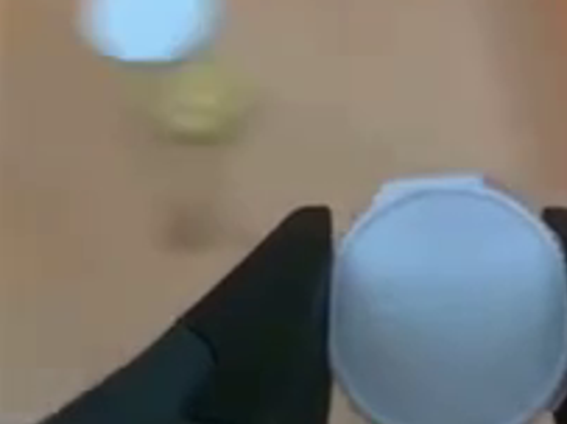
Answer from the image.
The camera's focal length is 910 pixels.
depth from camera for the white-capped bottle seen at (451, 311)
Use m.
0.089 m.

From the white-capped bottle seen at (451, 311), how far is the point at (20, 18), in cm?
20.0 cm.

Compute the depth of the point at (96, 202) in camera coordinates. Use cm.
24.1 cm.

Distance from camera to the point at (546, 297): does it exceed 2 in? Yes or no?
Yes.

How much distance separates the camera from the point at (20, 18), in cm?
25.6 cm.

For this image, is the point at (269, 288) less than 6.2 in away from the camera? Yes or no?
Yes.

